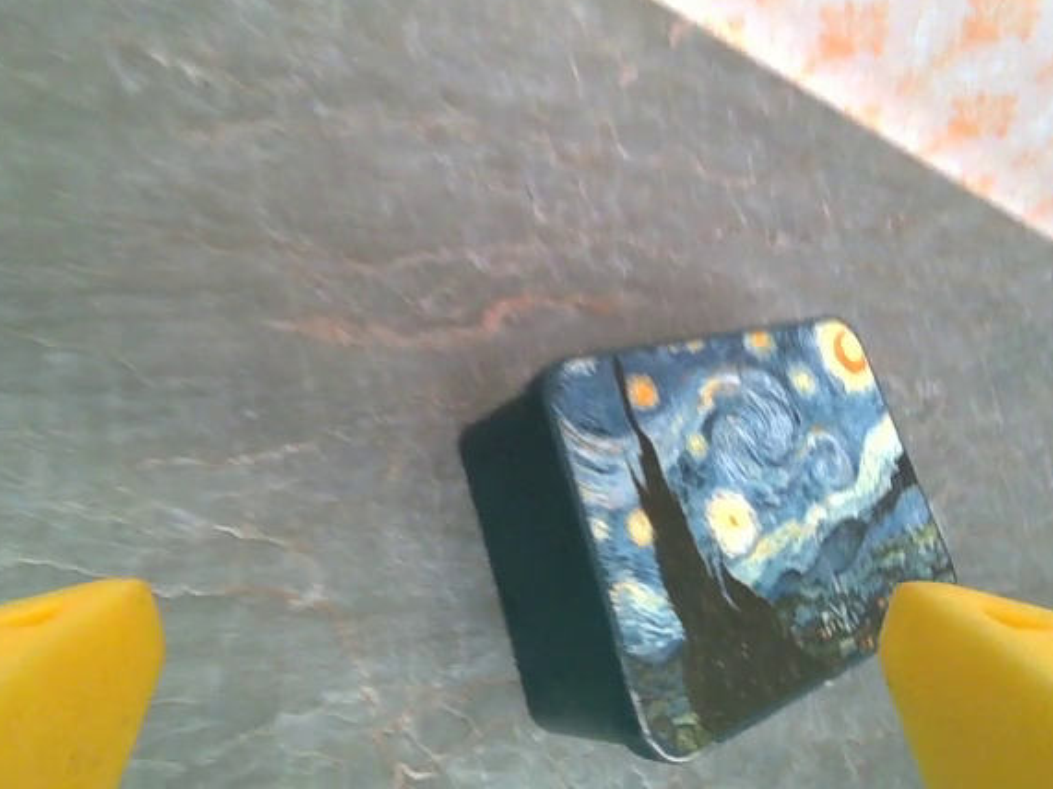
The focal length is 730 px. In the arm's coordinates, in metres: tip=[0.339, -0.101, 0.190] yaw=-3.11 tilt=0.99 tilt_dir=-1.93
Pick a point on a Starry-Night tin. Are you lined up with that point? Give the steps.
Starry-Night tin: at (707, 520)
Going straight down, the gripper lands at: (255, 657)
Offset right in the picture ≈ 0.129 m
Offset up in the picture ≈ 0.042 m
Picture right, in the arm's axes = (cos(yaw), sin(yaw)) = (cos(-3.11), sin(-3.11)) = (-1.000, -0.032)
Picture up, in the arm's axes = (-sin(yaw), cos(yaw)) = (0.032, -1.000)
Move = offset right · picture right + offset up · picture up = 0.129 · (-1.000, -0.032) + 0.042 · (0.032, -1.000) = (-0.128, -0.046) m
Goal = tip + move = (0.339, -0.101) + (-0.128, -0.046) = (0.211, -0.147) m
Distance to move = √((-0.128)² + (-0.046)²) = 0.136 m
Lined up (within 0.02 m)? 0.136 ≥ 0.02, so no
